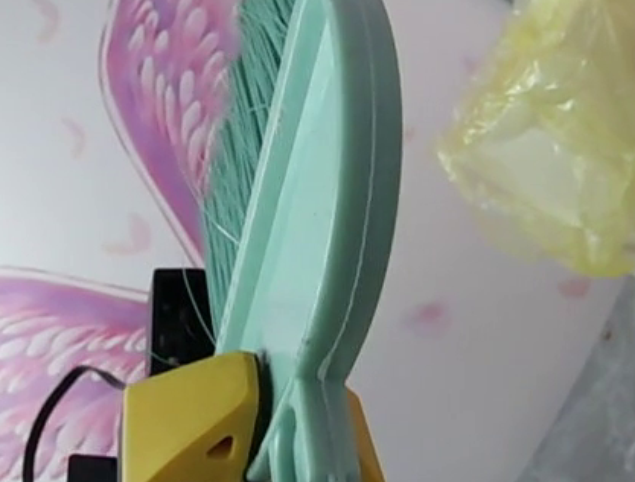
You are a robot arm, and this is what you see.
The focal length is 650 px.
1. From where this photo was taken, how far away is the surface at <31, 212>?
approx. 68.1 centimetres
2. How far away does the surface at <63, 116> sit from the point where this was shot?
approx. 69.9 centimetres
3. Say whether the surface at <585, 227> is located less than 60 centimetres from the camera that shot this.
yes
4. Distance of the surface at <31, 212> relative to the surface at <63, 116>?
approx. 11.9 centimetres
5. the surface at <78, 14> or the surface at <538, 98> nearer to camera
the surface at <538, 98>
